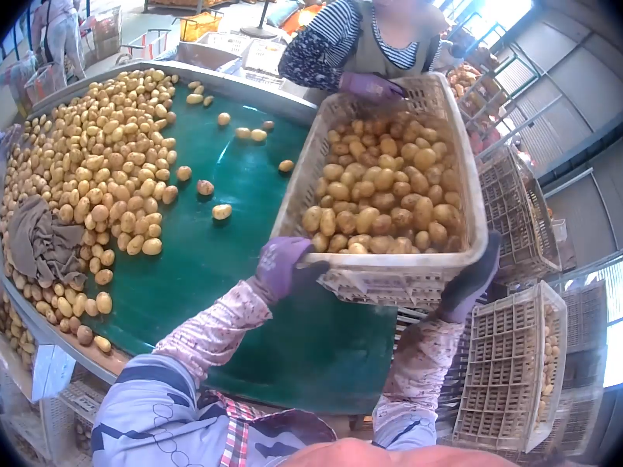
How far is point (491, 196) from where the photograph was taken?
0.770m

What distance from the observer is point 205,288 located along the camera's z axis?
52.3 centimetres

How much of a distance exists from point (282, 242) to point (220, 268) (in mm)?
262

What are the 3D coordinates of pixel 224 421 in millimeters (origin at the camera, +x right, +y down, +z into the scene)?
(-97, 208, 191)

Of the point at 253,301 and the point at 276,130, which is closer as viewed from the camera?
the point at 253,301

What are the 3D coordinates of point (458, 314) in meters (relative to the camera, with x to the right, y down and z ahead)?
(0.197, 0.107, 0.262)

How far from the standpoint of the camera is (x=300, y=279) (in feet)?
1.830

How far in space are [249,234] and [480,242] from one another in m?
0.528

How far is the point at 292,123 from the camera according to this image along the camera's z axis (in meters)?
0.744

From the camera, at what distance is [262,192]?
673 millimetres

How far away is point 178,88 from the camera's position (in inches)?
27.26

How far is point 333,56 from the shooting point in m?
0.526

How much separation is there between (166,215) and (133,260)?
15.1 cm

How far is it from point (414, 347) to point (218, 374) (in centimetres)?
40.8

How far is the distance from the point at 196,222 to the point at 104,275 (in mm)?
288

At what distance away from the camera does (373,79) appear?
22.10 inches

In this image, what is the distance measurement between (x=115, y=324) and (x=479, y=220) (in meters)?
0.730

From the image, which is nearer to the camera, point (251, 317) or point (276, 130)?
point (251, 317)

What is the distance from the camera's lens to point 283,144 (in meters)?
0.730

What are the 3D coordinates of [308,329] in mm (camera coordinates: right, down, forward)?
(-8, 228, 537)
